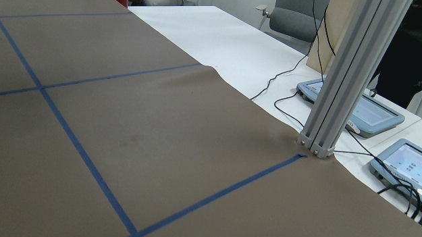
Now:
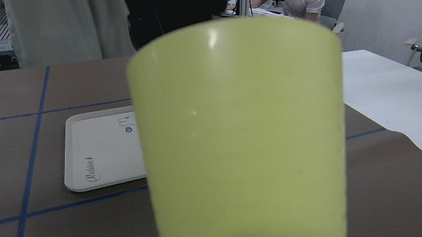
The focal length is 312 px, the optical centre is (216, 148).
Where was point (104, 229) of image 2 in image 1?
out of view
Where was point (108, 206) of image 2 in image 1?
out of view
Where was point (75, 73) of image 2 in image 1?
out of view
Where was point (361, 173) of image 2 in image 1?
[166, 96]
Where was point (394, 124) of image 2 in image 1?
[222, 68]
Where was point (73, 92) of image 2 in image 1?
out of view
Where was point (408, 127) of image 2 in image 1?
[232, 71]
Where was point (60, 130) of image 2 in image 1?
out of view
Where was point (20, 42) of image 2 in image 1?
out of view
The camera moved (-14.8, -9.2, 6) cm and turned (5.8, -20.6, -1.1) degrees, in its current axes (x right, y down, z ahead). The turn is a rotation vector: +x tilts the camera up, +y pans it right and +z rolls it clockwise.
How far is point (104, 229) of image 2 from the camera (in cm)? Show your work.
Match in image 1: out of view, so can't triangulate
Depth ≈ 50.8 cm
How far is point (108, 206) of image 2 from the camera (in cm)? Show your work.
Match in image 1: out of view, so can't triangulate
Depth ≈ 55.0 cm
